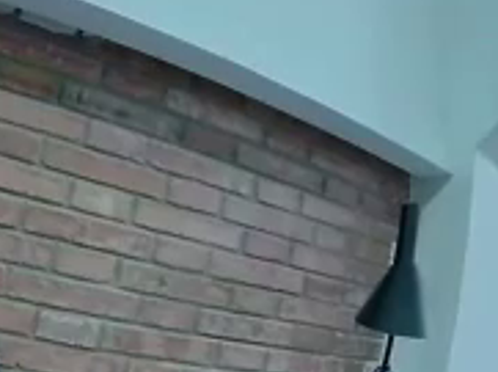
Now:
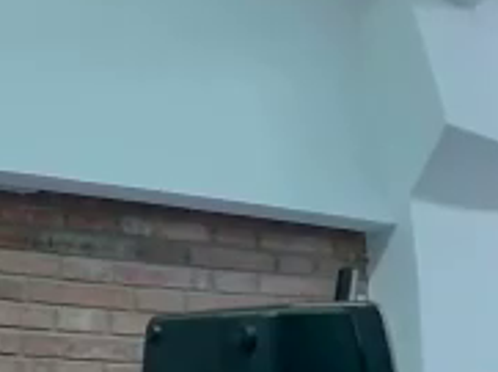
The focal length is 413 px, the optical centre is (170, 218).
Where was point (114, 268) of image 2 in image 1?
[149, 147]
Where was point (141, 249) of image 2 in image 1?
[184, 132]
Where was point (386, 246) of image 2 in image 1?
[434, 196]
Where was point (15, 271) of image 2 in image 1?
[29, 124]
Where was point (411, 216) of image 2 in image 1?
[472, 169]
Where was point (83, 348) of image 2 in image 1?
[97, 235]
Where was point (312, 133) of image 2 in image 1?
[393, 53]
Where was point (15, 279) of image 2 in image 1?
[27, 135]
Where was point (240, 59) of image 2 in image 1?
out of view
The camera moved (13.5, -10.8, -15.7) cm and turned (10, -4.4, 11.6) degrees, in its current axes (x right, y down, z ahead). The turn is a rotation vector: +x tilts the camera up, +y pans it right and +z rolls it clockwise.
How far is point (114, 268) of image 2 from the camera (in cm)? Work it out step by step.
Match in image 1: (149, 147)
Lens distortion: small
Corrected for the turn = (149, 147) rotated by (-10, 4.4, -11.6) degrees = (174, 222)
Disparity in x = 174 − 114 = 60 px
Pixels from centre = 174 − 170 = 4 px
Depth = (focal length × move right − pixels from centre × move ahead) / disparity = (413 × 13.5 − 4 × (-15.7)) / 60 = (5575.5 − (-62.8)) / 60 = 5638.3 / 60 = 94.0 cm
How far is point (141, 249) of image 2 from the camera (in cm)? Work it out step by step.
Match in image 1: (184, 132)
Lens distortion: small
Corrected for the turn = (184, 132) rotated by (-10, 4.4, -11.6) degrees = (205, 200)
Disparity in x = 205 − 141 = 64 px
Pixels from centre = 205 − 170 = 35 px
Depth = (focal length × move right − pixels from centre × move ahead) / disparity = (413 × 13.5 − 35 × (-15.7)) / 64 = (5575.5 − (-549.5)) / 64 = 6125 / 64 = 95.7 cm
